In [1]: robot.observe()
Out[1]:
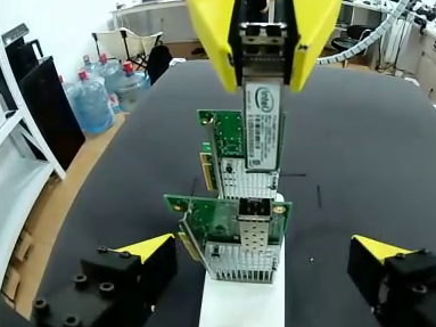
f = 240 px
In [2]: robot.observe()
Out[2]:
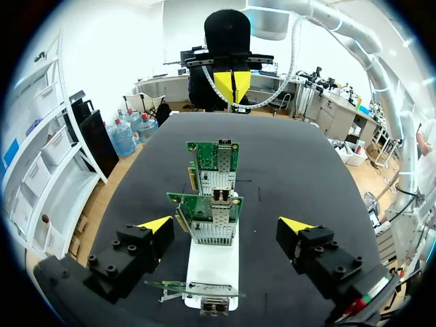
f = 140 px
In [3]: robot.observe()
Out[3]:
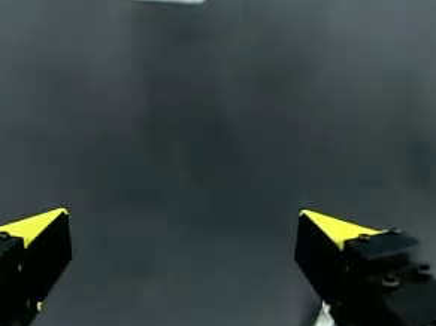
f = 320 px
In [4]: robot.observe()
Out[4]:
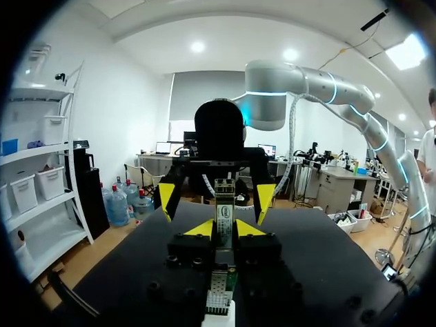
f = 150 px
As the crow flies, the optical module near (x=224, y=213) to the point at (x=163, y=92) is 356.6 centimetres.
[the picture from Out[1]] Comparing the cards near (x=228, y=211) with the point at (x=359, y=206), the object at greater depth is the point at (x=359, y=206).
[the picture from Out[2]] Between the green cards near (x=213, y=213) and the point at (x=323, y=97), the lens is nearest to the green cards near (x=213, y=213).
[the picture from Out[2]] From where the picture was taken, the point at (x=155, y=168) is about 34.7 centimetres away.
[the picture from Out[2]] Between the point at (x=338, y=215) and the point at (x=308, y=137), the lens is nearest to the point at (x=338, y=215).
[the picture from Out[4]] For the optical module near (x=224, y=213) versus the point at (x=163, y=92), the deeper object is the point at (x=163, y=92).
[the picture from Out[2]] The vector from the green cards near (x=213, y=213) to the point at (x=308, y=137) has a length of 51.5 centimetres.
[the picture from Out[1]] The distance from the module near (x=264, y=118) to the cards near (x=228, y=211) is 5.2 centimetres.
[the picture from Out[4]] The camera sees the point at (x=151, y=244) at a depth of 30.7 centimetres.
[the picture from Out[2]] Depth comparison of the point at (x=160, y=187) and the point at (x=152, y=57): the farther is the point at (x=152, y=57).
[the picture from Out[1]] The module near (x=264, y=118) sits 10.4 centimetres from the camera.
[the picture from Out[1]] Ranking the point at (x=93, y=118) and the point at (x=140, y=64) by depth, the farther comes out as the point at (x=140, y=64).
